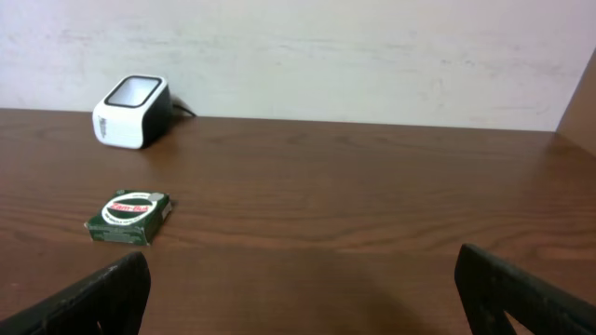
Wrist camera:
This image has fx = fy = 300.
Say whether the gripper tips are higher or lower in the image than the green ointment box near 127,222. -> Lower
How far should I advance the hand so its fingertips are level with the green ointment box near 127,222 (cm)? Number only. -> 18.6
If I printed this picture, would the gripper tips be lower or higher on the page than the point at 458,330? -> Higher
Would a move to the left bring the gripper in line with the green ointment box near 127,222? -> Yes
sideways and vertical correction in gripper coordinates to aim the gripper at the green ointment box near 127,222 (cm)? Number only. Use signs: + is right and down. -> (-17.6, 11.2)
